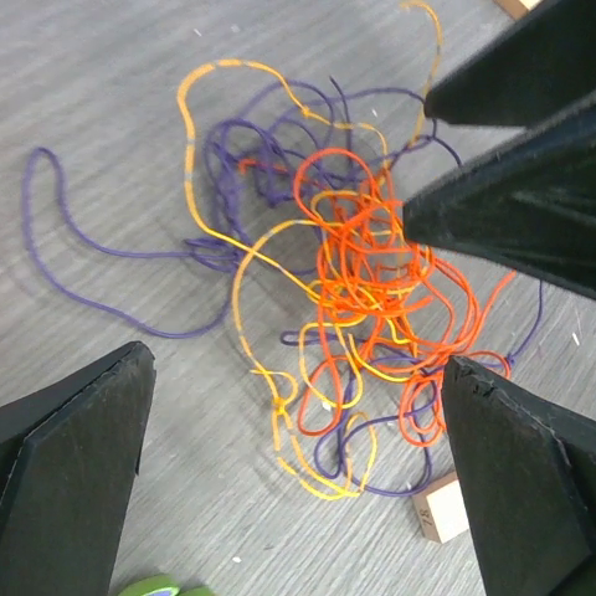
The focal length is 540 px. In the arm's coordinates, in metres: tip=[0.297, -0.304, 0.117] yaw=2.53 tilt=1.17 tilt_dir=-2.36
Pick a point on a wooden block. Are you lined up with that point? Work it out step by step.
Wooden block: pixel (437, 502)
Going straight down, the gripper lands at: (207, 396)
Gap right in the image ≈ 0.116 m
Gap up in the image ≈ -0.049 m
Image right, in the arm's axes = (cos(yaw), sin(yaw)) = (cos(2.53), sin(2.53)) = (-0.819, 0.574)
Image up, in the arm's axes = (-sin(yaw), cos(yaw)) = (-0.574, -0.819)
Move = gap right * image right + gap up * image up = 0.116 * (-0.819, 0.574) + (-0.049) * (-0.574, -0.819) = (-0.067, 0.107) m
Goal = tip + move = (0.297, -0.304) + (-0.067, 0.107) = (0.230, -0.197) m
Distance to move = sqrt((-0.067)^2 + 0.107^2) = 0.126 m
Lined up (within 0.02 m)? 0.126 >= 0.02, so no
